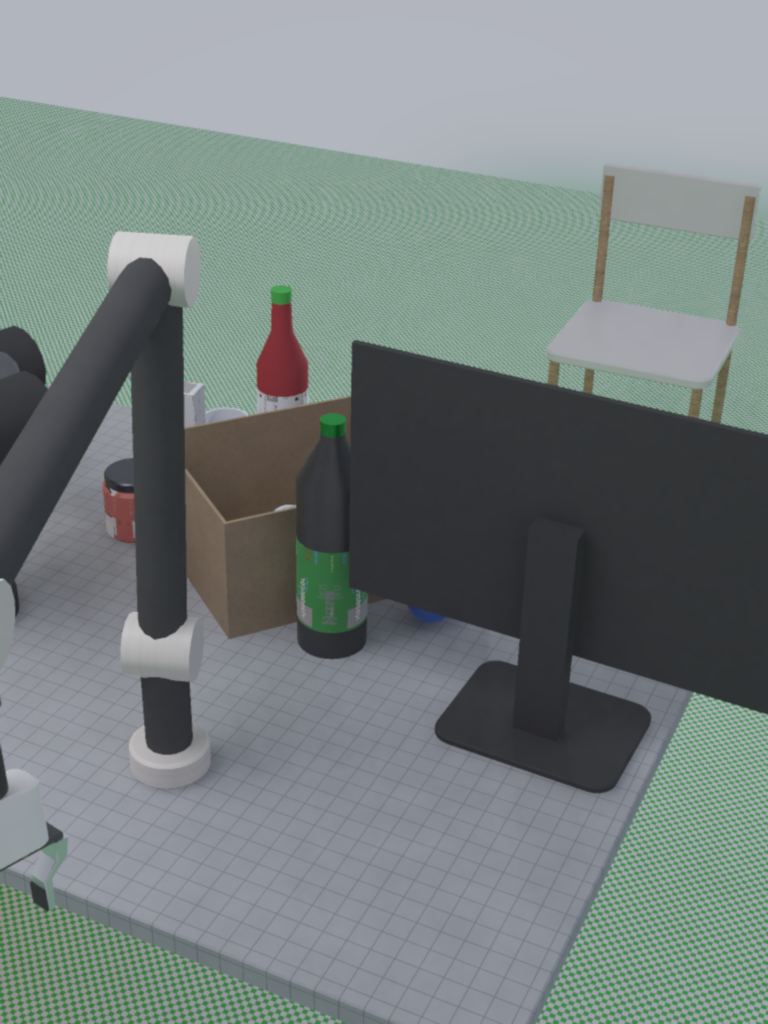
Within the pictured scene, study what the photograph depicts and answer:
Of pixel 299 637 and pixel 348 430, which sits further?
pixel 348 430

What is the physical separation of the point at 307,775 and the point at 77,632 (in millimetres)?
403

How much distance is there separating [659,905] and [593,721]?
1.177 m

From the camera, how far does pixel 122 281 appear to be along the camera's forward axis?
132.0 centimetres

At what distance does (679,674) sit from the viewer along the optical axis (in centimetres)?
156.3

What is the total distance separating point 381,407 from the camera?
5.209 feet

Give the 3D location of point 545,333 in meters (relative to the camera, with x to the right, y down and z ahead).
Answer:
(0.562, -0.621, 5.035)

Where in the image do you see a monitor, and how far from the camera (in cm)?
(560, 550), 153.0 cm

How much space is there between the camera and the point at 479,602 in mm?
1646

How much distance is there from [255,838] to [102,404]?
1.782 ft

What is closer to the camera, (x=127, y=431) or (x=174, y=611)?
(x=174, y=611)

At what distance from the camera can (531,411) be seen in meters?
1.501

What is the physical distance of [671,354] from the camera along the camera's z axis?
377.7cm

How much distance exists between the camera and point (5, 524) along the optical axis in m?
1.064

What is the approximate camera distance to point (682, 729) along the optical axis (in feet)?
10.399

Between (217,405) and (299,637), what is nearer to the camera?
(299,637)

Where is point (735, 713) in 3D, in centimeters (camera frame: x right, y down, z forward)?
(78.3, 44.9, 322.2)

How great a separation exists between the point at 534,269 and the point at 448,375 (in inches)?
163.21
